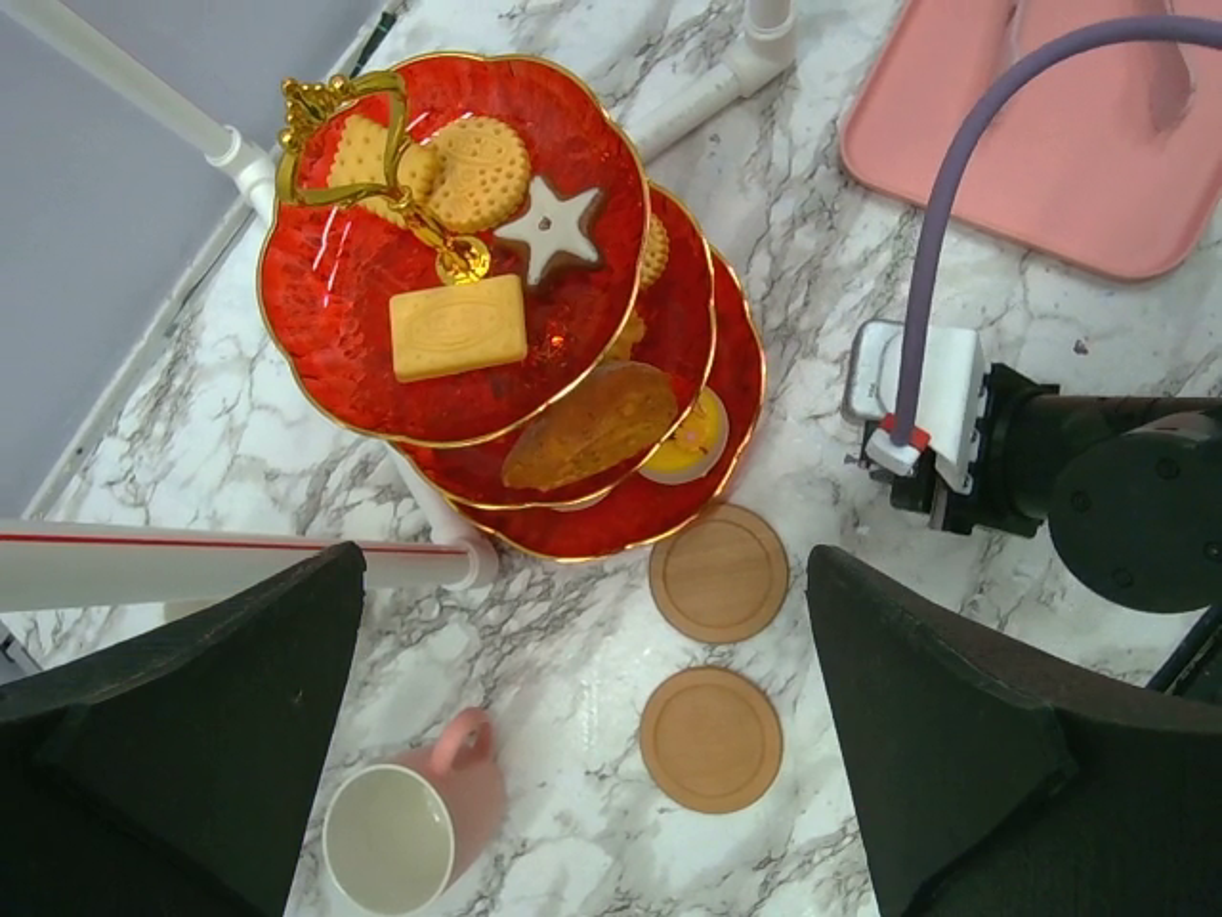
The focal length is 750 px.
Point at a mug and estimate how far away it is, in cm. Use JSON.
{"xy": [409, 820], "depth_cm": 48.3}
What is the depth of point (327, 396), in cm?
30.4
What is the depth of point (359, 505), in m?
0.557
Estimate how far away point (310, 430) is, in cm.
57.4
